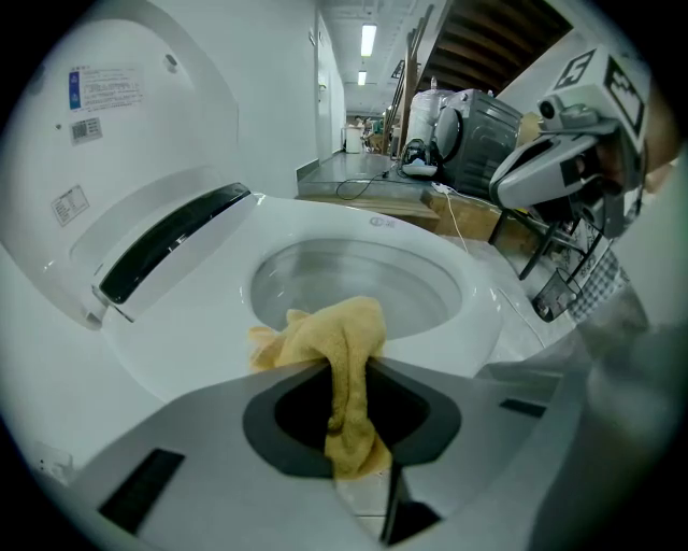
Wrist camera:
[INFO] the spot at pixel column 213, row 325 observed depth: 0.131 meters
[INFO] distance between the spot at pixel column 280, row 163 and the spot at pixel column 300, row 341: 1.086 meters
[INFO] nearest to cam (the spot at pixel column 215, row 347|the spot at pixel column 280, row 163): the spot at pixel column 215, row 347
[INFO] distant one of the spot at pixel column 313, row 342, the spot at pixel column 486, row 252: the spot at pixel column 486, row 252
[INFO] the spot at pixel column 486, row 252–the spot at pixel column 441, row 211 distance: 0.491 meters
